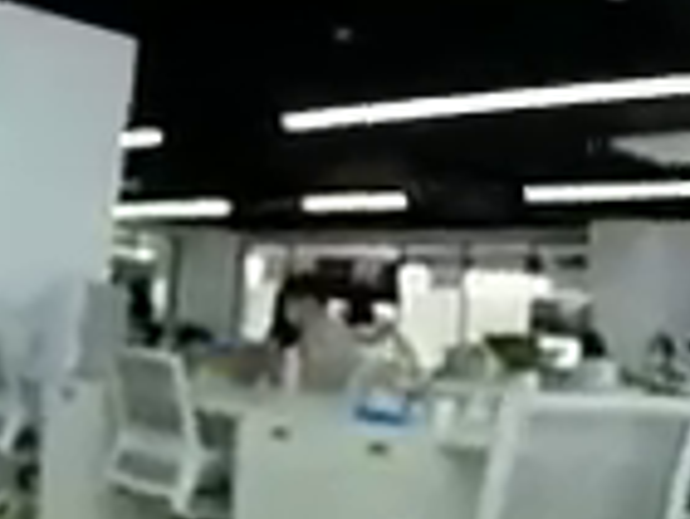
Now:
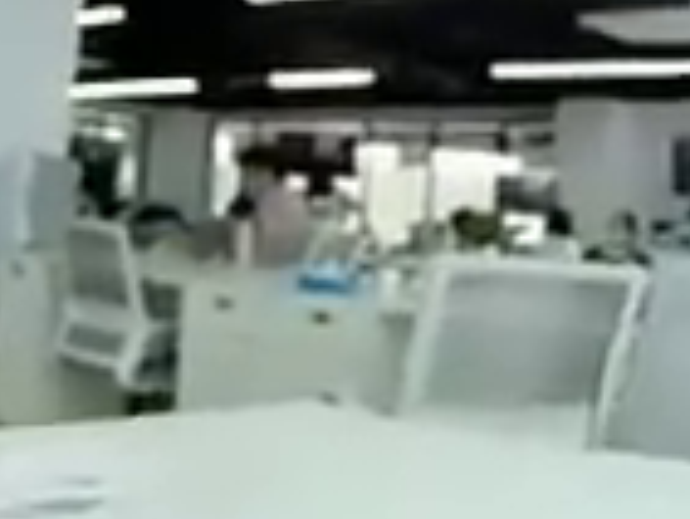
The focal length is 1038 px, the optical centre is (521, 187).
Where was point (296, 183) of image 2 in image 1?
[337, 308]
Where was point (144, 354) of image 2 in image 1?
[198, 483]
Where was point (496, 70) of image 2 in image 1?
[529, 194]
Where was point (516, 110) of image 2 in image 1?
[546, 231]
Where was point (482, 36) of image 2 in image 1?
[515, 160]
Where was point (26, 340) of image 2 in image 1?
[76, 464]
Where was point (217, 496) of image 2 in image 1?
out of view
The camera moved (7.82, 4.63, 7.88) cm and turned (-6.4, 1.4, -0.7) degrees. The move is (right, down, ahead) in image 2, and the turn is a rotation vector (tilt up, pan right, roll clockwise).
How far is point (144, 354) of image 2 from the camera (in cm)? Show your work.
In image 1: (198, 483)
Lens distortion: too large to triangulate
Estimated depth ≈ 327.2 cm
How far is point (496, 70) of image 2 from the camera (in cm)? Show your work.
In image 1: (529, 194)
Lens distortion: small
With the camera's turn undone = (529, 194) rotated by (6.4, -1.4, 0.7) degrees = (504, 78)
Parallax in x = 504 - 496 = 8 px, too small to triangulate
Estimated depth ≈ 467.9 cm
